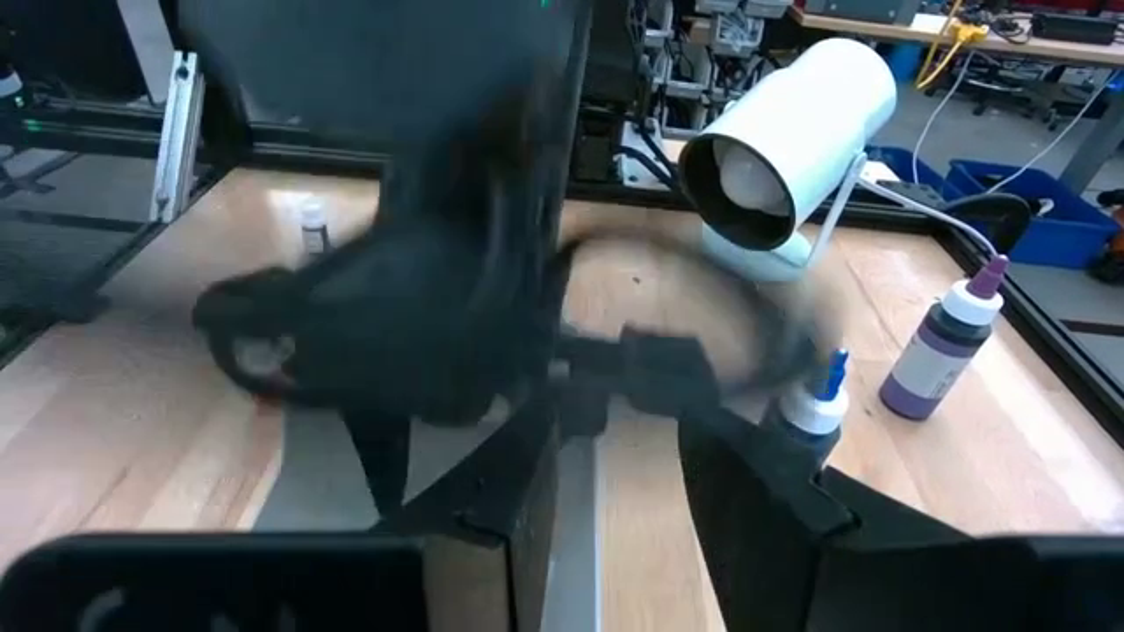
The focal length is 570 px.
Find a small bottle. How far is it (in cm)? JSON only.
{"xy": [954, 330], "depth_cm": 33.3}
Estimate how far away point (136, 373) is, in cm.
34.8
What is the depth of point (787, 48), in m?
1.871
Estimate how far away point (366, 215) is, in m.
0.514
